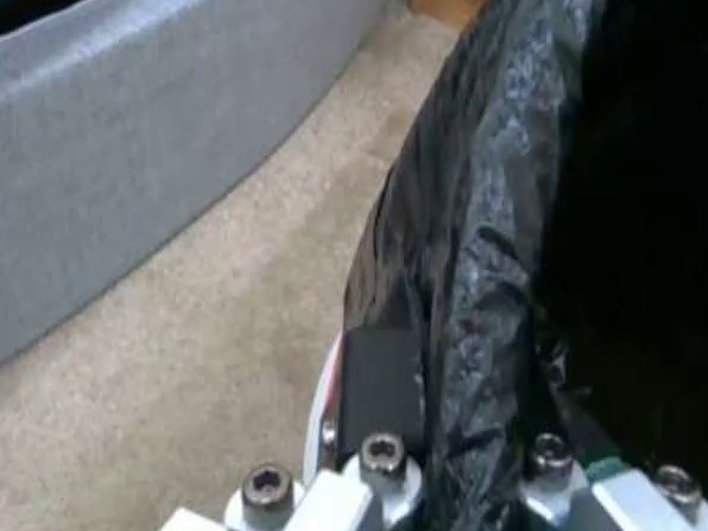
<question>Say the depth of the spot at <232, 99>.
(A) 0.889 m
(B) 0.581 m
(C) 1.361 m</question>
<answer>(B)</answer>
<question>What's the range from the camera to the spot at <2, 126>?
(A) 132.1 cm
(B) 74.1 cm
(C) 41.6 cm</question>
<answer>(C)</answer>
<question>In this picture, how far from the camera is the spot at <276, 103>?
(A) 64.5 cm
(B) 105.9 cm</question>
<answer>(A)</answer>
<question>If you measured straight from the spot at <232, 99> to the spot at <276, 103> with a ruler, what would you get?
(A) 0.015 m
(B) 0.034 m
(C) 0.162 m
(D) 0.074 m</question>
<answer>(D)</answer>
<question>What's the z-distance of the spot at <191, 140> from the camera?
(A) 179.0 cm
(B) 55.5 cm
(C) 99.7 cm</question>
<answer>(B)</answer>
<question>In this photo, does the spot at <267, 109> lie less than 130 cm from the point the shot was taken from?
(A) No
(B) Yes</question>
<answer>(B)</answer>
